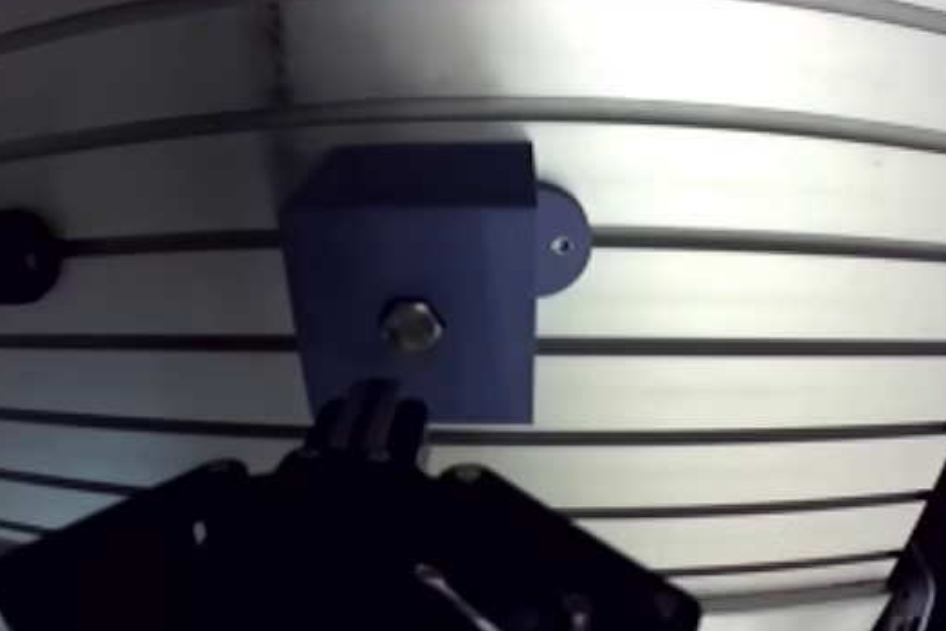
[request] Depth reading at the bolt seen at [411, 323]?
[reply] 203 mm
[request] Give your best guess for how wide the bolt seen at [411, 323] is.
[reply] 18 mm
